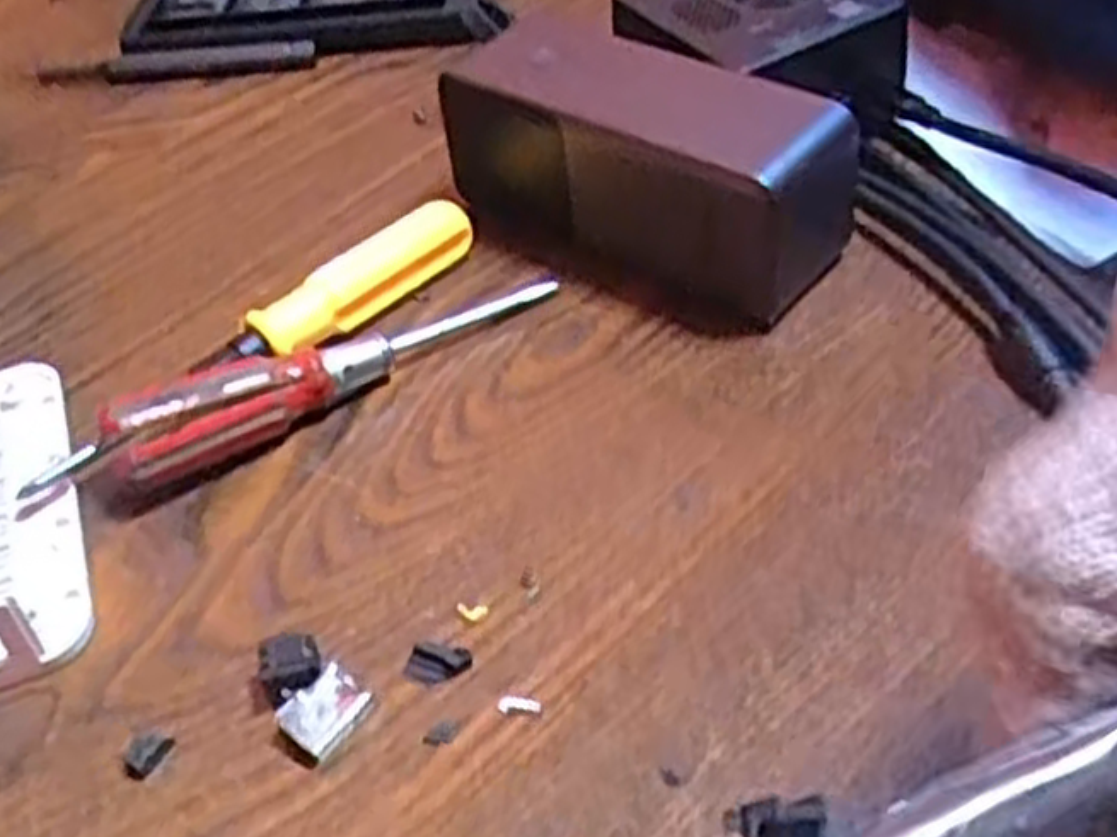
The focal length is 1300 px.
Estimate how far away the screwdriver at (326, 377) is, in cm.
38.2
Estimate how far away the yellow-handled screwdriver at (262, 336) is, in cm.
40.2
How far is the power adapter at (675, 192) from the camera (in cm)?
42.5
